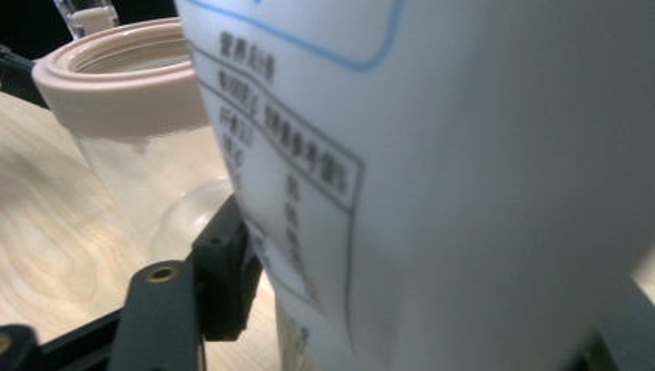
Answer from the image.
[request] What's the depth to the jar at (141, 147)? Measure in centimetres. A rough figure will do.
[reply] about 11 centimetres
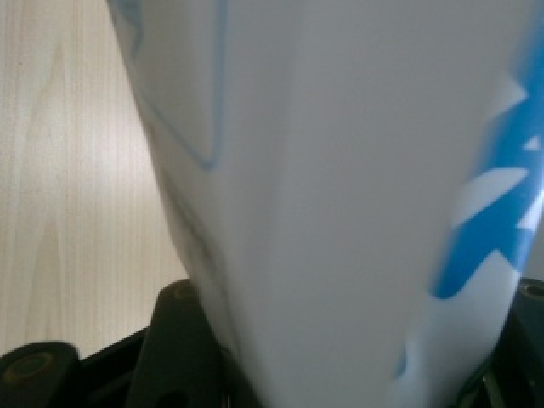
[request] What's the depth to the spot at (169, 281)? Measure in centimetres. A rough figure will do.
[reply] about 36 centimetres
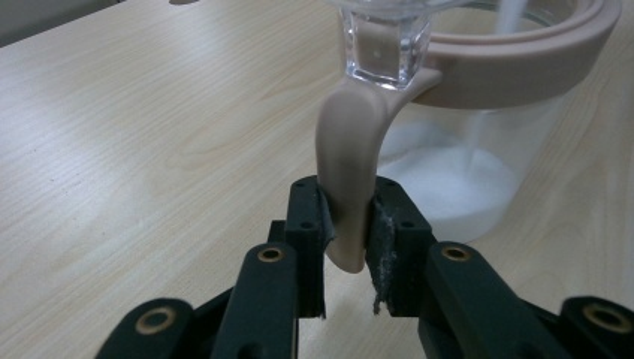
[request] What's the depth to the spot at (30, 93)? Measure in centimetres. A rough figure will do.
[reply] about 28 centimetres
